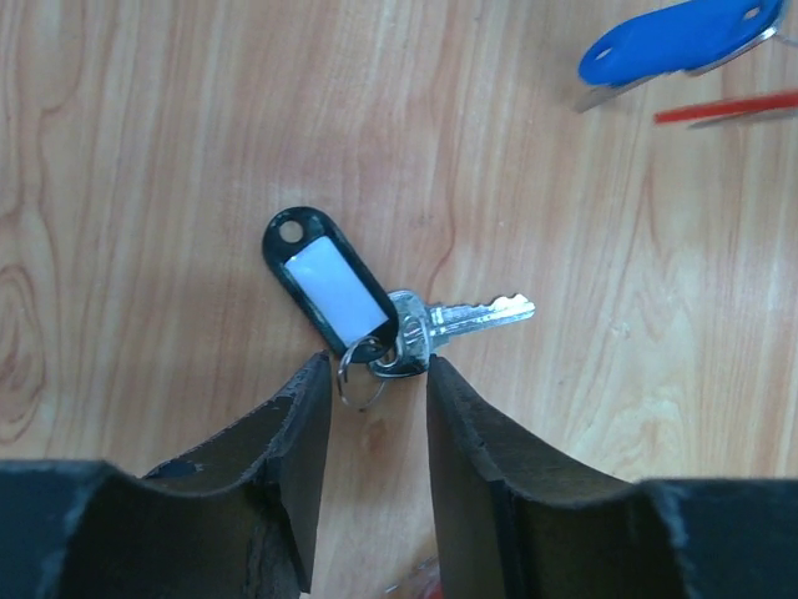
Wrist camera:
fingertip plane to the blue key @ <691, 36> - 4.6 cm.
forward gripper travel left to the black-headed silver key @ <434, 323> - 1.4 cm.
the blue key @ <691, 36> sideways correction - Right by 7.2 cm.
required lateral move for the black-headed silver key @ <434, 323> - Right.
